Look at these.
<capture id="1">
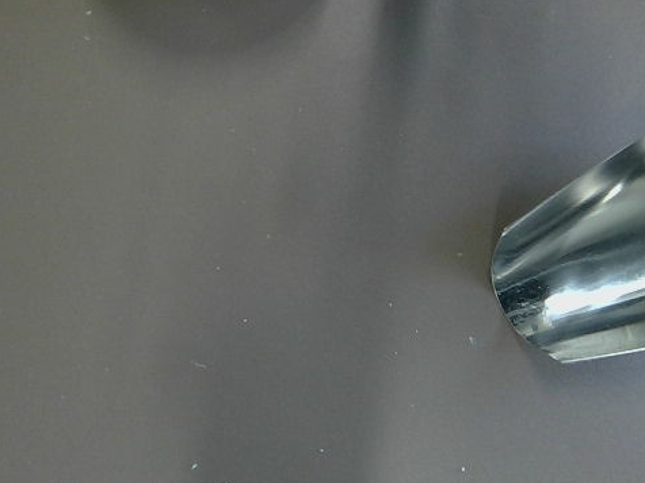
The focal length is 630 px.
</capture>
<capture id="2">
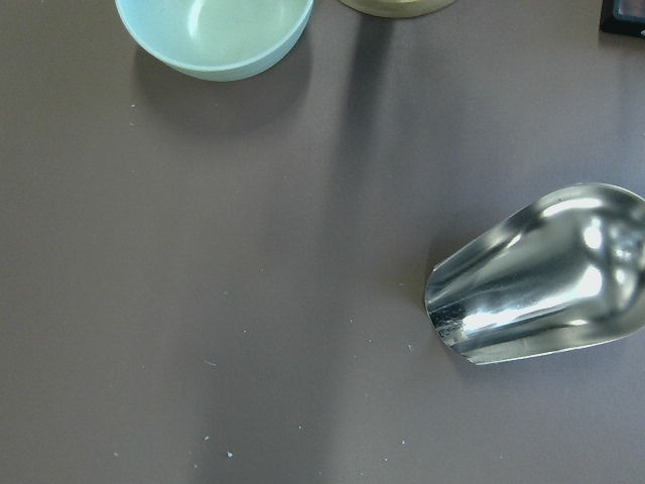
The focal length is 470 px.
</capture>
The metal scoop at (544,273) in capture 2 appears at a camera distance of 29.1 cm.
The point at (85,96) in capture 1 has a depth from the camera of 34.2 cm.
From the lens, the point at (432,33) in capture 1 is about 32.1 cm away.
